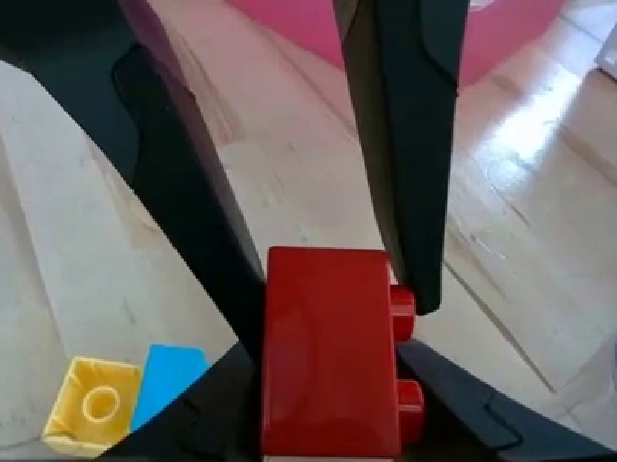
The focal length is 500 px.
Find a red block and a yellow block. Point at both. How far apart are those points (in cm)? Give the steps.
Red block: at (338, 312), depth: about 7.8 cm
Yellow block: at (89, 422), depth: about 17.7 cm
Difference across the image: about 9.0 cm
Depth difference = 17.7 - 7.8 = 9.9 cm
Distance = sqrt(difference across the image^2 + depth difference^2) = sqrt(9.0^2 + 9.9^2) = 13.4 cm
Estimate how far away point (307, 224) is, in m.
0.26
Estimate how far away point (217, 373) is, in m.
0.08
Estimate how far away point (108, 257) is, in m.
0.24
